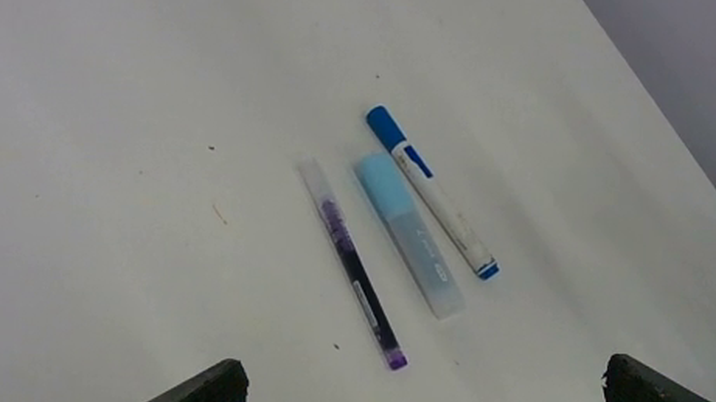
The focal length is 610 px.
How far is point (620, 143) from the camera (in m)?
0.631
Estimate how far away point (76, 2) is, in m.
0.348
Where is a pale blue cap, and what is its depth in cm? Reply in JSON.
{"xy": [379, 176], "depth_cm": 40.1}
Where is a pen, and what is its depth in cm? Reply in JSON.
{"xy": [311, 171], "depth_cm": 38.8}
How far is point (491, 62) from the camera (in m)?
0.562
